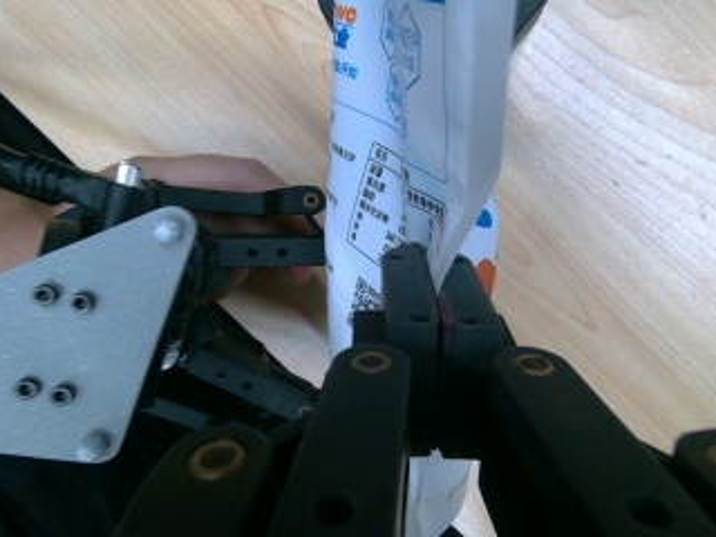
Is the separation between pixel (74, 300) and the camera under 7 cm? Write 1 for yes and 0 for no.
0

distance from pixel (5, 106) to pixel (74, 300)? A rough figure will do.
26 cm

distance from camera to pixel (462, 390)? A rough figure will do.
8 cm

